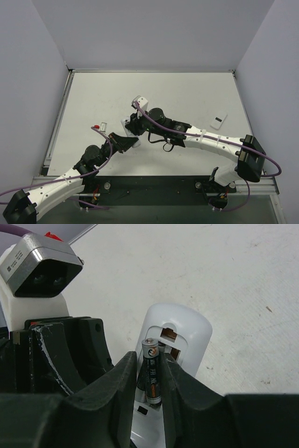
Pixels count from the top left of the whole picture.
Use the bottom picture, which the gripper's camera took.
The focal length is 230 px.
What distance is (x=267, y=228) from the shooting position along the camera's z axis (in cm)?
39.6

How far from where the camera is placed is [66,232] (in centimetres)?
56.5

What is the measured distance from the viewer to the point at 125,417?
0.09m

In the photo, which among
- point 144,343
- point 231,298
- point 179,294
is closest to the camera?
point 144,343

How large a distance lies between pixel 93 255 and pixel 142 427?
426mm

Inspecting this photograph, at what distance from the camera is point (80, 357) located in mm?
200

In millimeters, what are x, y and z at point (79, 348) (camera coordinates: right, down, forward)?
(-60, 11, 200)

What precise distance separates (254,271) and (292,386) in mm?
190

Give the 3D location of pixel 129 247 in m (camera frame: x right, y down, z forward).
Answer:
(-0.042, -0.183, 0.471)

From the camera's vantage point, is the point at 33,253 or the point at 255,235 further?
the point at 255,235

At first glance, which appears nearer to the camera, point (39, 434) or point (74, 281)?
point (39, 434)

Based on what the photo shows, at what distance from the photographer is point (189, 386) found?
3.50 inches

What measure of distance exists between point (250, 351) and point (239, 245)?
0.641 ft

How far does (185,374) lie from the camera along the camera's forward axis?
10.4cm

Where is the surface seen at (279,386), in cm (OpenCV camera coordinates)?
(18.0, 6.9, 31.4)

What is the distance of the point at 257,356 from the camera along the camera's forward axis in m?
0.33

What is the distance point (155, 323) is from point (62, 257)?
8.2cm

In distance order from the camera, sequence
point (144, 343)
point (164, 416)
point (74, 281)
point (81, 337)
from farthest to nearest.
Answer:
1. point (74, 281)
2. point (81, 337)
3. point (144, 343)
4. point (164, 416)

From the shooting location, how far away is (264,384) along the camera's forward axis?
12.62 inches

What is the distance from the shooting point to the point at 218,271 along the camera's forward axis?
1.302 ft

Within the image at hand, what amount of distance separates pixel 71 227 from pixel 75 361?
1.586 feet

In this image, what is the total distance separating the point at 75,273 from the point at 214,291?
269 mm

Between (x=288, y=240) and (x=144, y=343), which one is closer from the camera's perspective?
(x=144, y=343)
